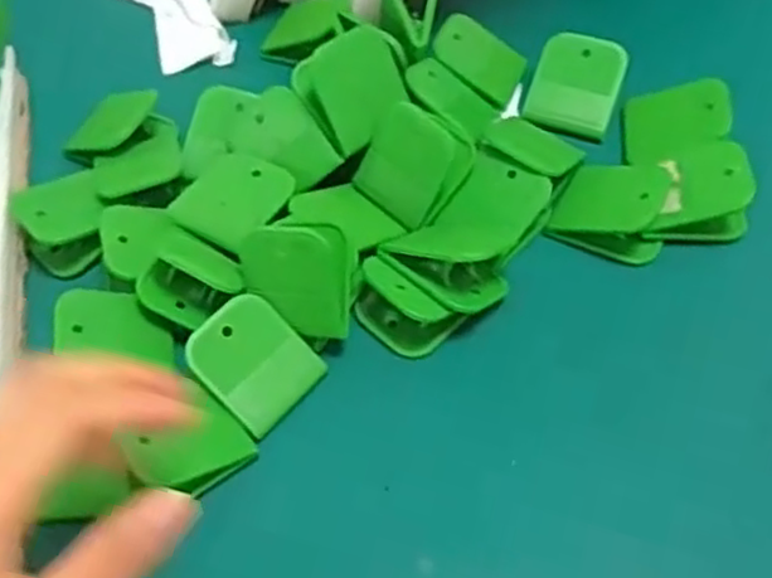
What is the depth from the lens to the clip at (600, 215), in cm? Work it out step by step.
Opposite edges: (545, 232), (672, 179)
Actual size parallel to the image plane ≈ 7.0 cm
Size in the image = √((672 - 545)² + (232 - 179)²) = 138 px
Focal length ≈ 850 px
Distance from the camera = focal length × actual size / size in the image = 850 × 7.0 / 138 = 43.1 cm
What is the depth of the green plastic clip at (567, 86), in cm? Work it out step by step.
Opposite edges: (591, 36), (559, 131)
Actual size parallel to the image plane ≈ 5.7 cm
Size in the image = √((591 - 559)² + (131 - 36)²) = 100 px
Distance from the camera = focal length × actual size / size in the image = 850 × 5.7 / 100 = 48.5 cm
